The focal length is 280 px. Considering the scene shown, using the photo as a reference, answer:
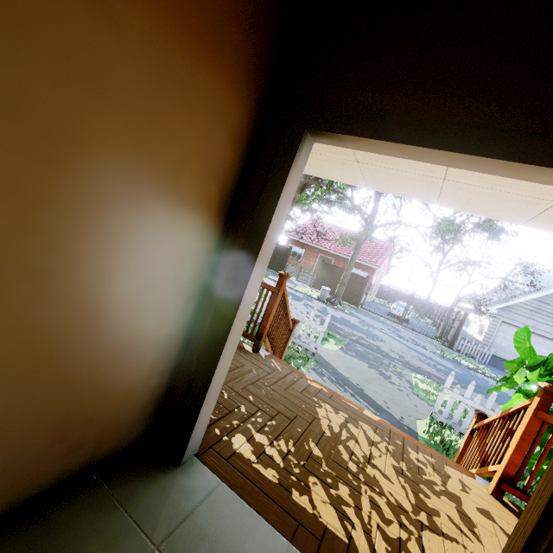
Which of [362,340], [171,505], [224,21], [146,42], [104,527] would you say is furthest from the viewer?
[362,340]

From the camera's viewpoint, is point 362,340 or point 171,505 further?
point 362,340

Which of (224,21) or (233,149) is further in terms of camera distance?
(233,149)

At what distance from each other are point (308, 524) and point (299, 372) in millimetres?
2153

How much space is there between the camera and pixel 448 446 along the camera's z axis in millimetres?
4953

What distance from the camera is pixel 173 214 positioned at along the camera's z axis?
4.22 ft

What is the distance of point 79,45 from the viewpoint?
792 millimetres

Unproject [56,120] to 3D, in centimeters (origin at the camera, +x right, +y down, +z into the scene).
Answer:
(-65, -46, 81)

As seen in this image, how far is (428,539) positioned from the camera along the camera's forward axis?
6.10ft

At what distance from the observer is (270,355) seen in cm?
400

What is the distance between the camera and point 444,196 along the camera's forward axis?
3.51 metres

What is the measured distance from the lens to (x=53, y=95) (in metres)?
0.78

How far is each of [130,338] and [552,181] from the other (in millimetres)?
1965

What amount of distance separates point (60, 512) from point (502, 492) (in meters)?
3.49

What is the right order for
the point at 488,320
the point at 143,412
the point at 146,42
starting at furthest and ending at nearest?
1. the point at 488,320
2. the point at 143,412
3. the point at 146,42

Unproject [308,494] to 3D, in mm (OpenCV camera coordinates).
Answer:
(217, 1462, 1853)

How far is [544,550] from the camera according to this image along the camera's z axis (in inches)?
33.8

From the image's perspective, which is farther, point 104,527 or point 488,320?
point 488,320

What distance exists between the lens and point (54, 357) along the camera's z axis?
41.9 inches

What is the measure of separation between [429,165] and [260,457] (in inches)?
123

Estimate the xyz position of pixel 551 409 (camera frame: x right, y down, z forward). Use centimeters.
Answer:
(339, 164, 341)

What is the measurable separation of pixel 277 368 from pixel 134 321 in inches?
100.0

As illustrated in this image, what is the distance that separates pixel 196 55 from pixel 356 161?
2.77m
